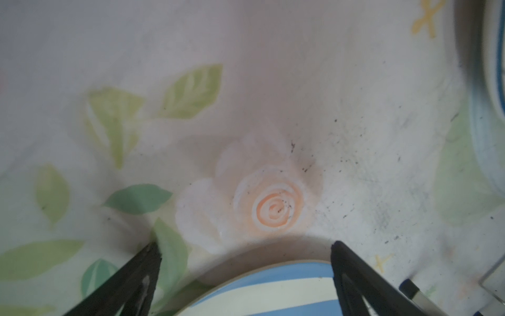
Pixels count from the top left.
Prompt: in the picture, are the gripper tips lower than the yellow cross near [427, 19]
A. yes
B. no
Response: A. yes

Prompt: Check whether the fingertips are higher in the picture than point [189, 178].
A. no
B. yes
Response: A. no

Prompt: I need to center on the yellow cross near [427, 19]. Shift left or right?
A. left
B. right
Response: B. right

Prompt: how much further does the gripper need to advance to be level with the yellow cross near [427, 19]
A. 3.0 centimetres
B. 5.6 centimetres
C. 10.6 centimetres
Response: B. 5.6 centimetres

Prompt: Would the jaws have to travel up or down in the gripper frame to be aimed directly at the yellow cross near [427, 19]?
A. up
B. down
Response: A. up

